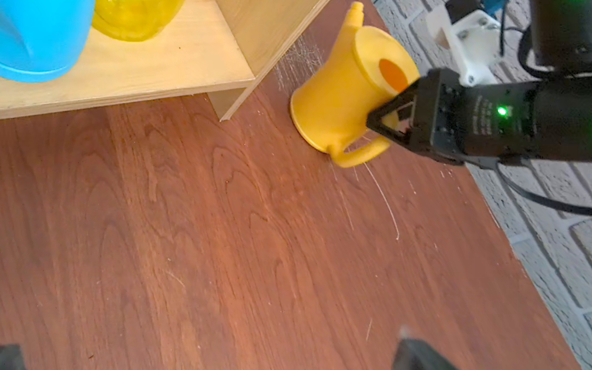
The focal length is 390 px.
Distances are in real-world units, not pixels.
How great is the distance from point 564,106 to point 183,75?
27.4cm

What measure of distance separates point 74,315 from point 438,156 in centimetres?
32.7

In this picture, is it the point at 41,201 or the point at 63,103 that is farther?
the point at 41,201

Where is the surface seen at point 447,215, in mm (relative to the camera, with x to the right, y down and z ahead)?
(201, 36, 619)

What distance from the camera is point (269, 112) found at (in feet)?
1.579

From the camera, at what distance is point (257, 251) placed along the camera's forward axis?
39.6cm

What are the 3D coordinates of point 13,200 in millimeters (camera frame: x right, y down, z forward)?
(-215, 13, 268)

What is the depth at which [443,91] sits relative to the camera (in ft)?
1.190

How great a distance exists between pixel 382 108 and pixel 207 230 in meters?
0.219

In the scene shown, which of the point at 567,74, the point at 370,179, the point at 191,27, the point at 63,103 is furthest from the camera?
the point at 370,179

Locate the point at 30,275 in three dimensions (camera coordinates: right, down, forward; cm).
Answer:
(-19.0, 6.2, 26.0)

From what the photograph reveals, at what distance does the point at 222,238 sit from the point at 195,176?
0.062 meters

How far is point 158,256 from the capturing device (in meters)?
0.329

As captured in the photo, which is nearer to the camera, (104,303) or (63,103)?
(63,103)

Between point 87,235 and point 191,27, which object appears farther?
point 191,27

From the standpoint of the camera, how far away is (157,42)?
1.028ft

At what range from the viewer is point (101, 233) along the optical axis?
304 millimetres

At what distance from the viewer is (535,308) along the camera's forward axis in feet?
2.143

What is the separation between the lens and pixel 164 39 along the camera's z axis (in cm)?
32.0

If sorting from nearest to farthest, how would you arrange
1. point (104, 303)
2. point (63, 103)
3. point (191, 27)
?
point (63, 103), point (104, 303), point (191, 27)

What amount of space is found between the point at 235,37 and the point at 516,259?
529 millimetres

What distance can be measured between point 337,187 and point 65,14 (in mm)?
364

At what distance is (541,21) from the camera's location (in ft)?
0.929
